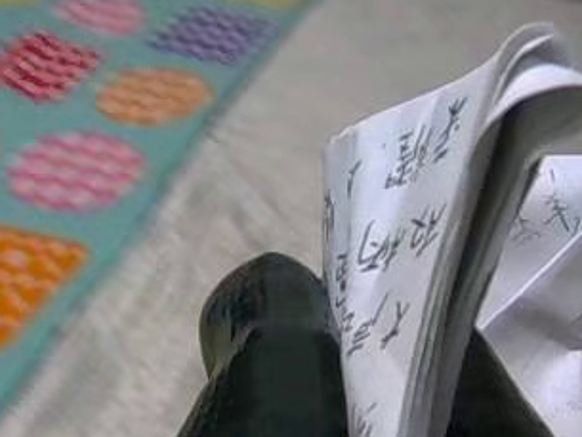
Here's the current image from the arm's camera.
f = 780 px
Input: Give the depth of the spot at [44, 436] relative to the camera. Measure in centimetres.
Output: 49.7 cm
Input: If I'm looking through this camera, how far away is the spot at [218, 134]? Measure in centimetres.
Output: 81.6 cm
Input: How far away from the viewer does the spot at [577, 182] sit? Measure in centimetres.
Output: 12.7 cm
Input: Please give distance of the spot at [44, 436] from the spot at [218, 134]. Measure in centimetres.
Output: 40.1 cm
